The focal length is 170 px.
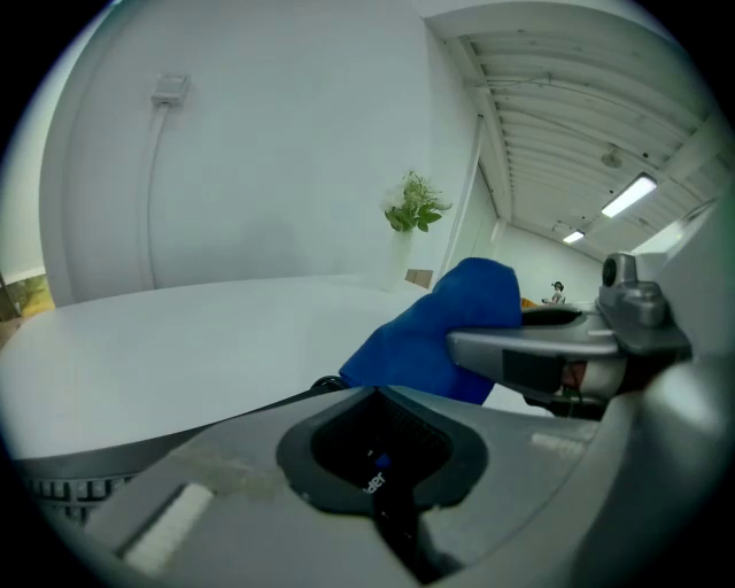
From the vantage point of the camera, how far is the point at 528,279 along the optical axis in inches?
131.60

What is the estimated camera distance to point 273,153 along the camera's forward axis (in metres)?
0.384

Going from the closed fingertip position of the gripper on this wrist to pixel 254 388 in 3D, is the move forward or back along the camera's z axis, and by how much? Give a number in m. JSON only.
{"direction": "forward", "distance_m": 0.037}

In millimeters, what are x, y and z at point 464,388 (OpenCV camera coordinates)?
(61, 61, 100)

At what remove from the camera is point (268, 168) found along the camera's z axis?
396 mm

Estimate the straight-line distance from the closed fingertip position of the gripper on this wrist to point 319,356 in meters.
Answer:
0.134

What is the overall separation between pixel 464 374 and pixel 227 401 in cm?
20.7

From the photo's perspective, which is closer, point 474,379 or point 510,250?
point 474,379

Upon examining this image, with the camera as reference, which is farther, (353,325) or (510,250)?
(510,250)

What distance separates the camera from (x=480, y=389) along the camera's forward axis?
3.78 inches

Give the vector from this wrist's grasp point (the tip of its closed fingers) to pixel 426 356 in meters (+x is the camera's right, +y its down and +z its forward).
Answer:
(0.029, -0.013, 0.003)

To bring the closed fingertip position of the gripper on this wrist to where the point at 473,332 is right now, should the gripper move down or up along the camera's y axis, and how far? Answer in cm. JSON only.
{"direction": "up", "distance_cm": 3.3}

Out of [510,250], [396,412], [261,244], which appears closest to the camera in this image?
[396,412]

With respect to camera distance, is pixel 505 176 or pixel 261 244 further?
pixel 505 176

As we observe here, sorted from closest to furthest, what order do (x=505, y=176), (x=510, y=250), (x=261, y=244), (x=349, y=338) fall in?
(x=349, y=338) < (x=261, y=244) < (x=505, y=176) < (x=510, y=250)

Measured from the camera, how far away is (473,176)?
1.313 meters

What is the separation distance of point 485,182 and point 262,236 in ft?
10.119

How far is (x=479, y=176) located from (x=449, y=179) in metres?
1.395

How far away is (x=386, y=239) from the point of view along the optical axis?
0.876 metres

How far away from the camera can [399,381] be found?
0.109m

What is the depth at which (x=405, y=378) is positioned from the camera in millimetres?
110

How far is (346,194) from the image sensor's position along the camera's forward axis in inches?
24.19

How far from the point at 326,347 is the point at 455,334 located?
0.184 m

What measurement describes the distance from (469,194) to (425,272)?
92.3 centimetres

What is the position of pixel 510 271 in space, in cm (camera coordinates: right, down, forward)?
(9.2, -1.8, 9.8)

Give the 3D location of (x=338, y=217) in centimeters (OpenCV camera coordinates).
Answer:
(-13.5, -31.3, 63.3)

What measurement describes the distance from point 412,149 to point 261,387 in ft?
3.642
